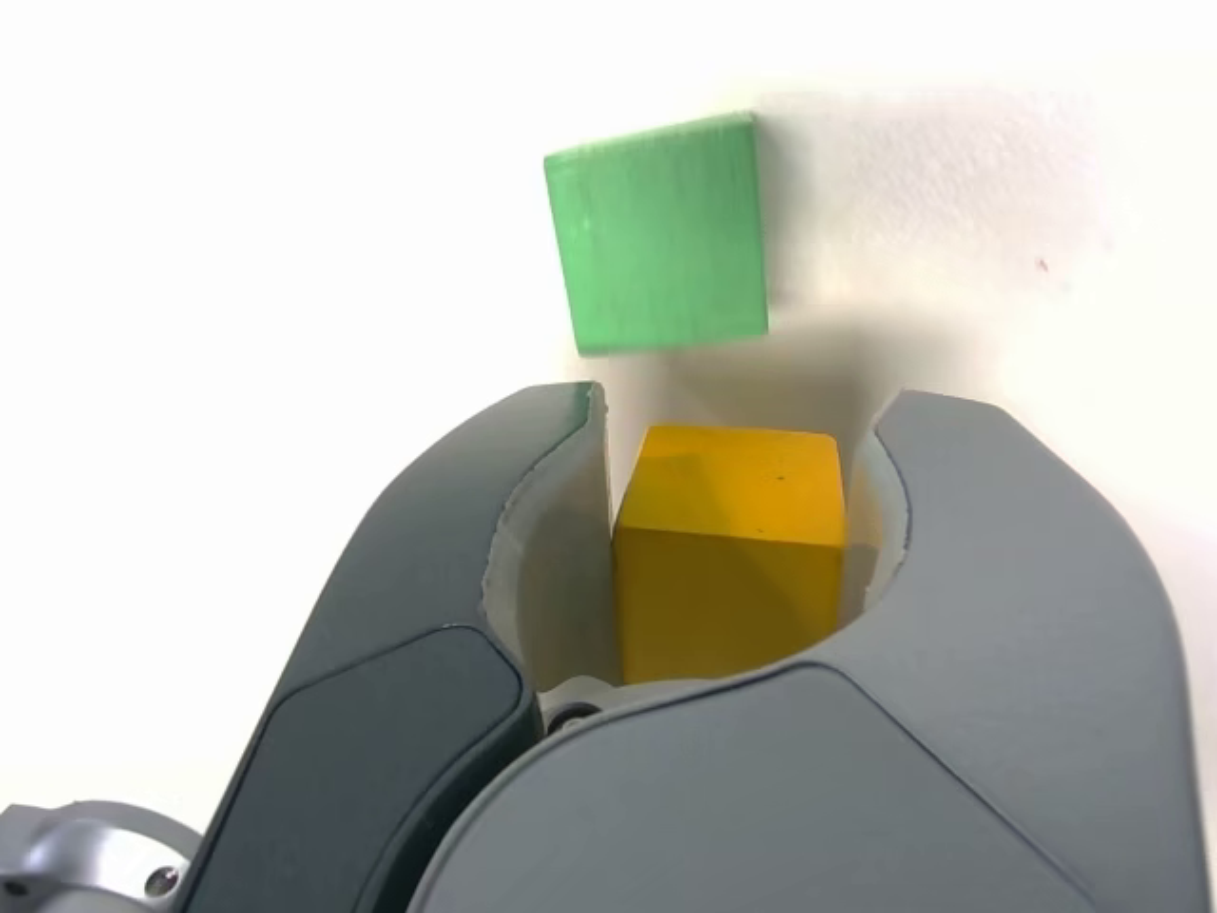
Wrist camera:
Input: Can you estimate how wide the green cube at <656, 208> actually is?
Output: Approximately 38 mm.
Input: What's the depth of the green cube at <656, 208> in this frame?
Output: 137 mm.
